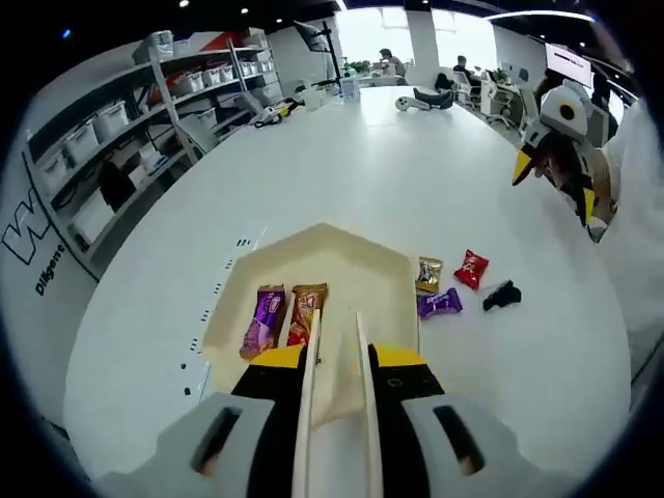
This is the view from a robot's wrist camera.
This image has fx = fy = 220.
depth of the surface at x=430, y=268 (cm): 21.3
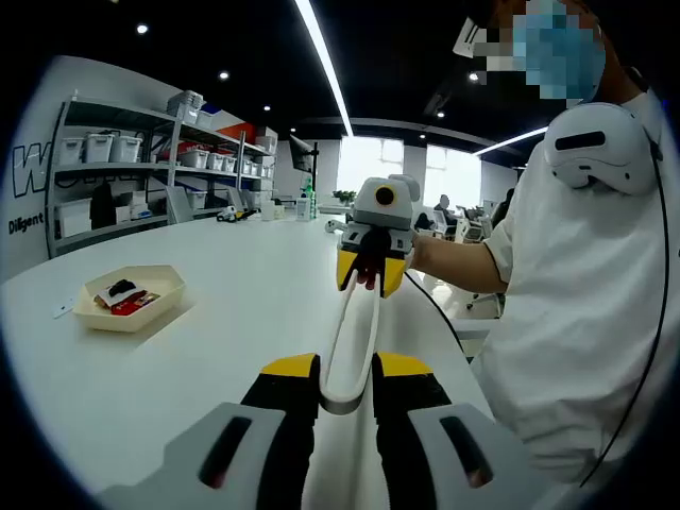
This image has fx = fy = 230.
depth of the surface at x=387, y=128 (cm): 511.2
